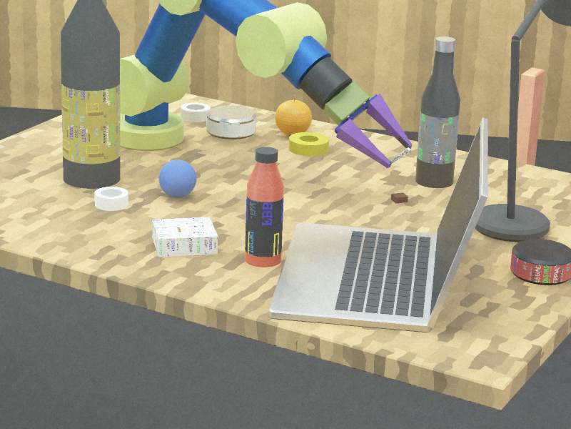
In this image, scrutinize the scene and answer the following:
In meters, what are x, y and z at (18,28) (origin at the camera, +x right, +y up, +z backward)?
(-0.938, 0.651, -5.294)

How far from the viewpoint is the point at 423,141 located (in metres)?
2.334

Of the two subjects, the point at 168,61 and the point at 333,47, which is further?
the point at 333,47

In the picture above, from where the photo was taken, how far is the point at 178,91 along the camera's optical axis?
97.61 inches

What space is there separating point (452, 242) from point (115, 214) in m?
0.546

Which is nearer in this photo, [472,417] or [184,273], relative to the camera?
[184,273]

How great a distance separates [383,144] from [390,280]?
590 millimetres

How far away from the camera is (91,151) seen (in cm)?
226.9

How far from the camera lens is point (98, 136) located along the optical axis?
7.425 ft

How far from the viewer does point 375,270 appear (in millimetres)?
2015

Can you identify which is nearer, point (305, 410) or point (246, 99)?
point (305, 410)

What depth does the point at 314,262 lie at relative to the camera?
2034mm

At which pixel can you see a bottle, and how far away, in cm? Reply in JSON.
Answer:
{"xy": [264, 211], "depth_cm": 201.1}

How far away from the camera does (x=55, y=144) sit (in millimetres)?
2475

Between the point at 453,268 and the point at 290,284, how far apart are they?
9.32 inches

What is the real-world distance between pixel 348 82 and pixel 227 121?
0.350 meters

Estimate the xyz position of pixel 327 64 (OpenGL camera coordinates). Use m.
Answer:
(0.063, 0.221, -2.220)

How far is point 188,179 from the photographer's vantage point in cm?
224.3
